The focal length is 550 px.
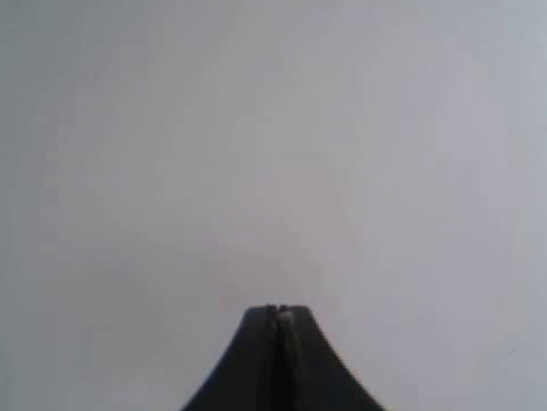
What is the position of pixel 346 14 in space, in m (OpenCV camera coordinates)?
(0.058, -0.153, 0.442)

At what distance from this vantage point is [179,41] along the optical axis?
444 millimetres

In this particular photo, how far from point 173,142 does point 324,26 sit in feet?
0.501

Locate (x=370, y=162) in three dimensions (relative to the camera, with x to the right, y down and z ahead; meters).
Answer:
(0.078, -0.034, 0.446)

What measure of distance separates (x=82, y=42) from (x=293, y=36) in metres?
0.169

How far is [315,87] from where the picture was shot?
44.5 centimetres

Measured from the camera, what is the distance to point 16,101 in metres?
0.448

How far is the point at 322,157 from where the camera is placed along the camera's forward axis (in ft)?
1.465

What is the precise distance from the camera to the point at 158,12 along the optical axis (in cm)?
44.4

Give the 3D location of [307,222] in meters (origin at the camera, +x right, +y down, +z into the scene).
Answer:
(0.028, 0.014, 0.448)

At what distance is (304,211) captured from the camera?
1.468 ft

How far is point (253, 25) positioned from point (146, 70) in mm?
93

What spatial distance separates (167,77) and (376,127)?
173mm

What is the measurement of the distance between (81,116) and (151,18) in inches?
3.80

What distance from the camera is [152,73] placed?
1.462 ft

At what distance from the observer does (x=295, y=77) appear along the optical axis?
1.459 ft

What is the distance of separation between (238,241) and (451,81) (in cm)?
21.3

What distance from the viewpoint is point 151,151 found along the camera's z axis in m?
0.448
